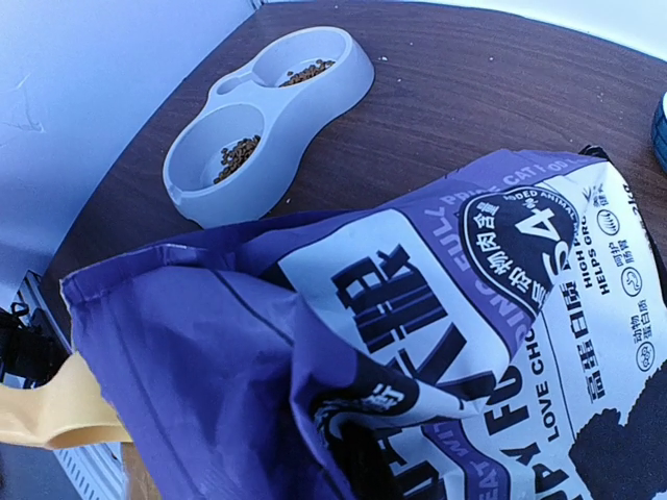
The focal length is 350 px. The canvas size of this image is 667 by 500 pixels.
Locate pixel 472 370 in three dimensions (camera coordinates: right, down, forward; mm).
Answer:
(37, 34, 89)

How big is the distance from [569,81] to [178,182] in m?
0.467

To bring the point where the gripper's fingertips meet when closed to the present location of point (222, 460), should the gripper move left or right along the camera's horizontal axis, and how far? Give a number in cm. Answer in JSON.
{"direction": "left", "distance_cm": 2.4}

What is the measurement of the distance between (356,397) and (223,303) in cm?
3.8

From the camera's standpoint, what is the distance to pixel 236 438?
6.0 centimetres

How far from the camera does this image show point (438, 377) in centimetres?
8.8

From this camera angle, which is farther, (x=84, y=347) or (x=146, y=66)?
(x=146, y=66)

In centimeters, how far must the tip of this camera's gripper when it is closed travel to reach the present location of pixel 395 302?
4.2

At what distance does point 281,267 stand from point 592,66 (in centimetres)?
46.6

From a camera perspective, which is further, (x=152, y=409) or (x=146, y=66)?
(x=146, y=66)

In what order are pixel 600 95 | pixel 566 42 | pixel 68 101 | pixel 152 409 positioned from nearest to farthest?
pixel 152 409 → pixel 600 95 → pixel 566 42 → pixel 68 101

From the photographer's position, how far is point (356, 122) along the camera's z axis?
374 millimetres

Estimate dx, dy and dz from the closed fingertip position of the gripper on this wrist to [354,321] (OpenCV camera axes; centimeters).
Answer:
(0.3, -3.4, 0.5)

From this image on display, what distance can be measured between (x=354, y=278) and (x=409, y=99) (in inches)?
12.88

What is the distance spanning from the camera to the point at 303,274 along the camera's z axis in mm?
105

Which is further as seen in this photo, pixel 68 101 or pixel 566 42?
pixel 68 101

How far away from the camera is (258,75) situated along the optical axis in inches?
16.02

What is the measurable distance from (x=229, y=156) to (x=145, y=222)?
0.139 m

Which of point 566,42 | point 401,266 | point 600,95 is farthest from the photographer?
point 566,42

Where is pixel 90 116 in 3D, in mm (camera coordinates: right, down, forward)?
(-417, -221, 463)

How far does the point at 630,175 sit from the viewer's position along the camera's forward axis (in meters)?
0.257

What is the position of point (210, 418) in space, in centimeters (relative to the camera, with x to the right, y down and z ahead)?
(-2.6, 3.5, 6.3)

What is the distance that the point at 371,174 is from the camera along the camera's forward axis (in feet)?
1.105

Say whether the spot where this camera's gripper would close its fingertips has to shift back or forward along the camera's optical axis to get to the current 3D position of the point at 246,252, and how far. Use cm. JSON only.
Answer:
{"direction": "forward", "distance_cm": 1.9}

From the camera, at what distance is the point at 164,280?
0.087 m

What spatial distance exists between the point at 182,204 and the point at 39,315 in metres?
0.329

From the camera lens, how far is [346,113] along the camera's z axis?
0.385 meters
